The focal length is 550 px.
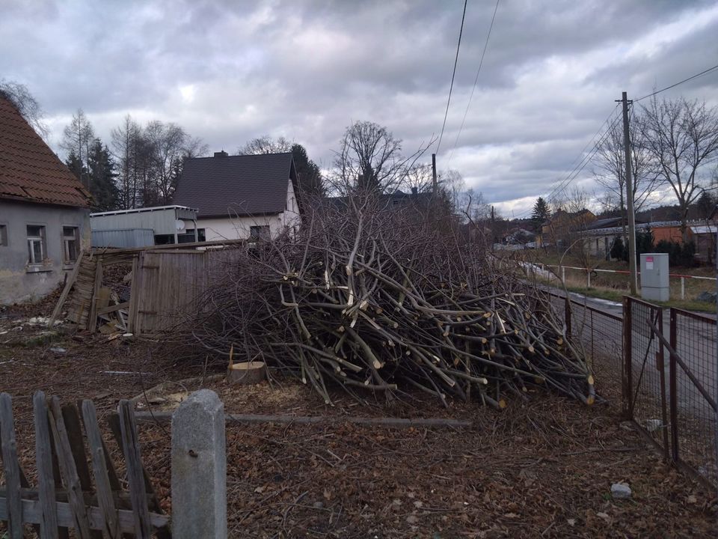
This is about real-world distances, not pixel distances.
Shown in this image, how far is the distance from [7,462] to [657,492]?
160 inches

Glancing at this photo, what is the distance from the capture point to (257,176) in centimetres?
3148

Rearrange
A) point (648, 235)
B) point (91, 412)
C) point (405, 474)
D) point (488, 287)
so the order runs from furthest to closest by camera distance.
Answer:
point (648, 235)
point (488, 287)
point (405, 474)
point (91, 412)

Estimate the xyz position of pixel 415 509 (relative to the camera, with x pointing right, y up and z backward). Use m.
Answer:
(0.37, -1.59, -3.62)

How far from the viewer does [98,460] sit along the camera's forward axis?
8.04 ft

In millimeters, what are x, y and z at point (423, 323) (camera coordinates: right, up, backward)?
(728, -610, -6148)

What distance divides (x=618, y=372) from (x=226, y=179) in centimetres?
2847

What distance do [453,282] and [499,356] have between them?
56.4 inches

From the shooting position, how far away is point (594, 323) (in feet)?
21.9

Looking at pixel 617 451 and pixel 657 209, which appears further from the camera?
pixel 657 209

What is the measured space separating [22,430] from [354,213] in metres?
4.77

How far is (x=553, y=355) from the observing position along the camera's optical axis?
6.04 metres

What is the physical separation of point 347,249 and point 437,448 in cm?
311

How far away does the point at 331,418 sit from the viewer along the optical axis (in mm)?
5129

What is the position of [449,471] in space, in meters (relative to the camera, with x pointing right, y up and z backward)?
(0.69, -1.55, -4.20)

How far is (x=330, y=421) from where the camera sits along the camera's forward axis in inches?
200

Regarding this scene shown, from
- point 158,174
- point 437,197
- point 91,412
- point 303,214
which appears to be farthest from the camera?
point 158,174

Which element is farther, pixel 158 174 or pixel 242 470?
pixel 158 174

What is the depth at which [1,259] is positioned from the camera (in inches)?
557

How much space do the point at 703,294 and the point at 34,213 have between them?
20.1m

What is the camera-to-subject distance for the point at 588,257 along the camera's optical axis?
3014 centimetres

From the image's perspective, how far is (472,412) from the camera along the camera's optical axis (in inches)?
213

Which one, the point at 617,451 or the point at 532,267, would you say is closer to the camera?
the point at 617,451
